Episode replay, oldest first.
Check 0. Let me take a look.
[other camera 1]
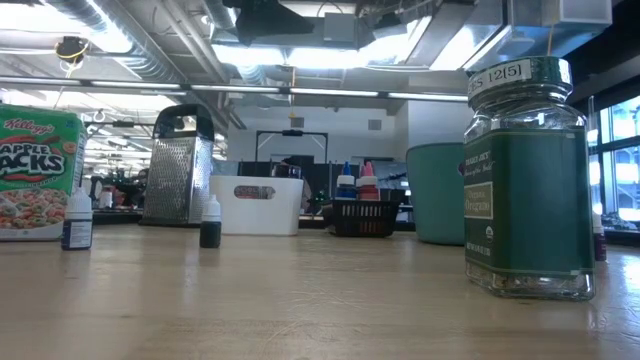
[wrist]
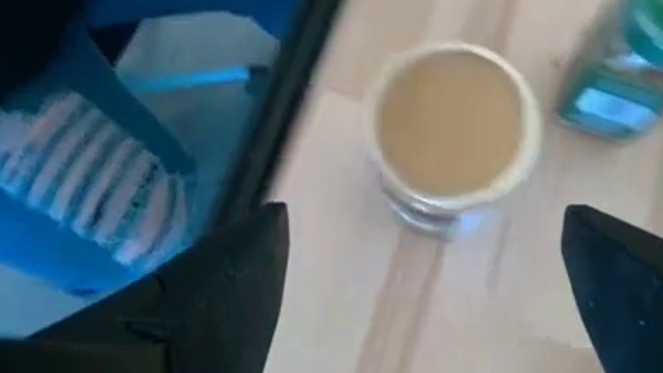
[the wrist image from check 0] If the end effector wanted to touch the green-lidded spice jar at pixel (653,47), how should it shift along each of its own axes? Right 88 mm, up 16 mm and forward 100 mm
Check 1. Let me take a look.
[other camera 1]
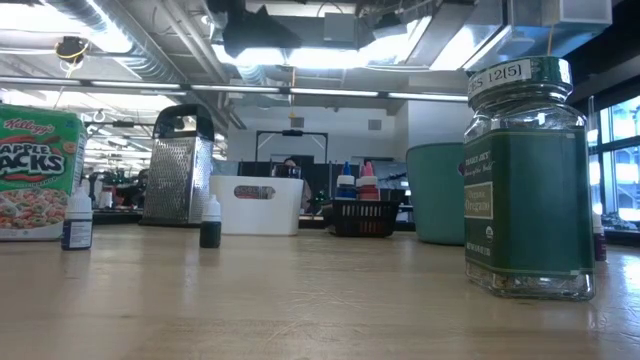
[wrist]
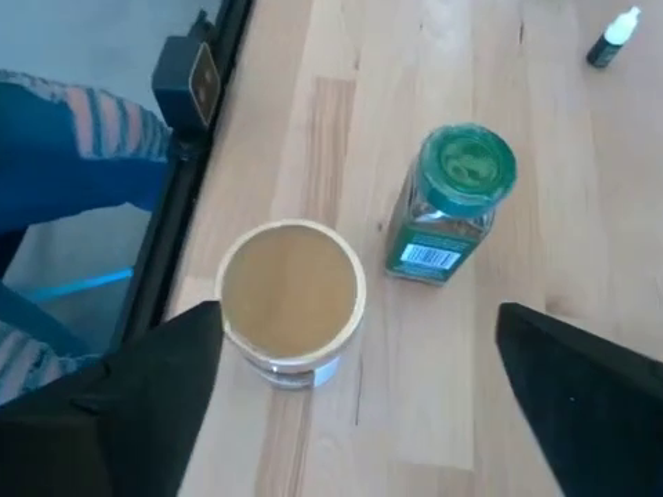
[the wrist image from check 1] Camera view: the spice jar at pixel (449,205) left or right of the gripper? Right
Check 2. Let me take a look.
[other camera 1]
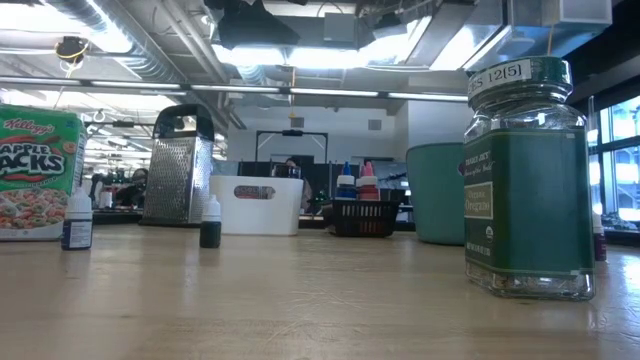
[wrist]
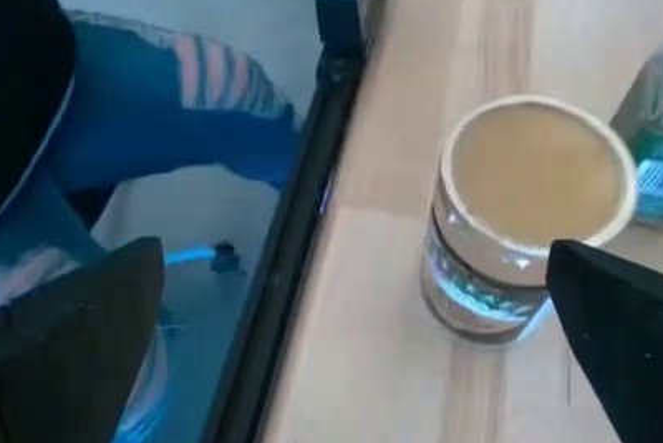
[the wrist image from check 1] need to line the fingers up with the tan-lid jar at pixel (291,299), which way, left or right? Left
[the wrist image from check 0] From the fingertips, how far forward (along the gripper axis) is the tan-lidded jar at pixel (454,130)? 79 mm
